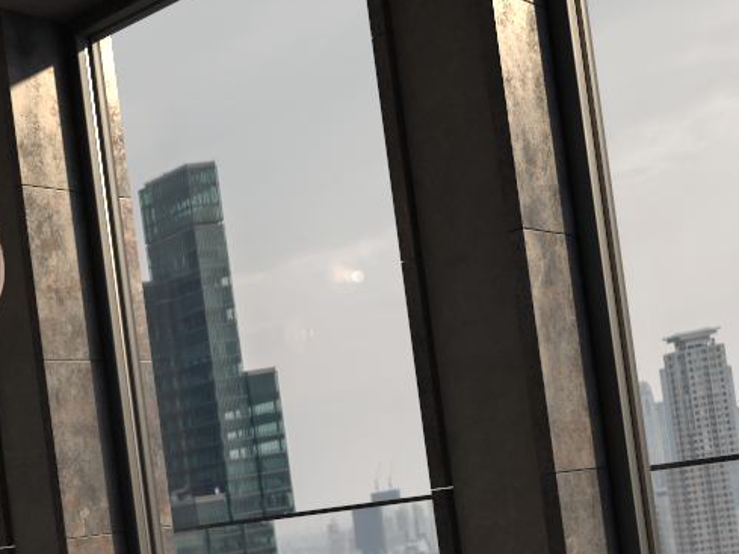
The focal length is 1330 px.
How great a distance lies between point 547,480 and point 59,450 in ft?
6.27

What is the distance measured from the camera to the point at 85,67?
4826 millimetres

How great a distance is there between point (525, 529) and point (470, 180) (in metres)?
0.89

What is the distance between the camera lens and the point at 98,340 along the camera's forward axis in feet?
15.3

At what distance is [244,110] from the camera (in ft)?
14.2

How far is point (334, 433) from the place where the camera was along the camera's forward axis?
4037 millimetres

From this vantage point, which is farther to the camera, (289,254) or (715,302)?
(289,254)

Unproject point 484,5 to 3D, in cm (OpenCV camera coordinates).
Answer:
(28, -66, 341)

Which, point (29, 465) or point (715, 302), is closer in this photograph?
point (715, 302)

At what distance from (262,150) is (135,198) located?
61 centimetres

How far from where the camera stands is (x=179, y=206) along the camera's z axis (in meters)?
4.51

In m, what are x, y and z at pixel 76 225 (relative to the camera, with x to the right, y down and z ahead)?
(-1.02, -0.17, 4.70)

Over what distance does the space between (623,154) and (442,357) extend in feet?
2.25

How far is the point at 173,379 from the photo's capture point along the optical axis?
4.50 m

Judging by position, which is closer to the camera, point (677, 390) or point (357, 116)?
point (677, 390)

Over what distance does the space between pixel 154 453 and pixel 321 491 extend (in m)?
0.76

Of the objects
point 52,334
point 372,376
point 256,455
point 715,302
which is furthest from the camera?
point 52,334

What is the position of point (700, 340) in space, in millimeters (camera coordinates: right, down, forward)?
(816, 157, 3303)

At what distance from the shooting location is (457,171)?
11.4 feet

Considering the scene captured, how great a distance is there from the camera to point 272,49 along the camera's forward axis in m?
4.27

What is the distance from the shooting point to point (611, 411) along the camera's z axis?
3.40 meters

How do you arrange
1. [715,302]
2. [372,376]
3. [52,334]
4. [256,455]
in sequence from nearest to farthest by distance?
1. [715,302]
2. [372,376]
3. [256,455]
4. [52,334]

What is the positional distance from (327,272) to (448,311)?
0.71m
